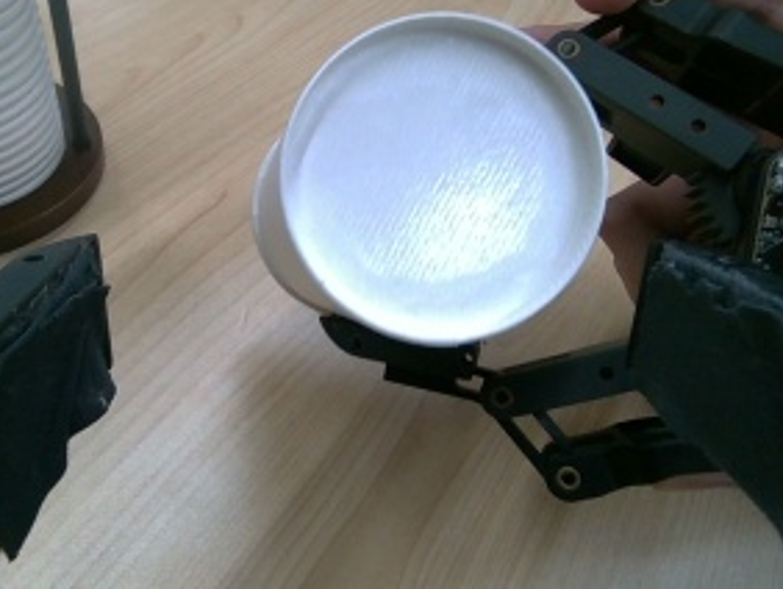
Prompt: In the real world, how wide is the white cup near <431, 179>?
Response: About 0.05 m.

